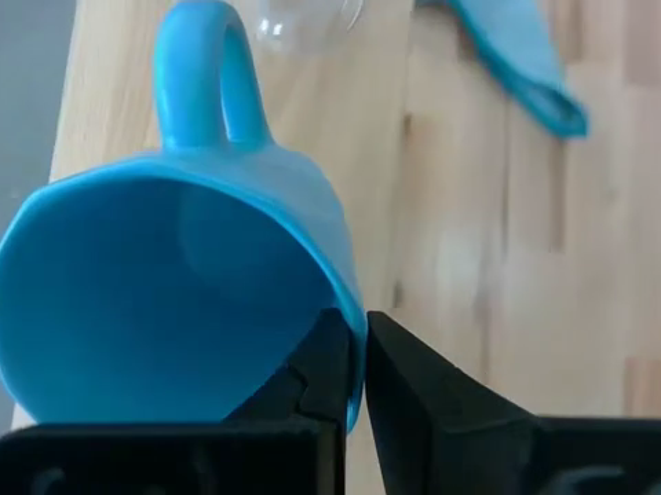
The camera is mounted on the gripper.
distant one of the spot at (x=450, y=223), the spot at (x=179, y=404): The spot at (x=450, y=223)
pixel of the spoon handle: No spoon handle in this image
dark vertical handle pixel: Dark vertical handle not found
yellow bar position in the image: Not found
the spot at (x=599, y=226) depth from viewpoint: 361 millimeters
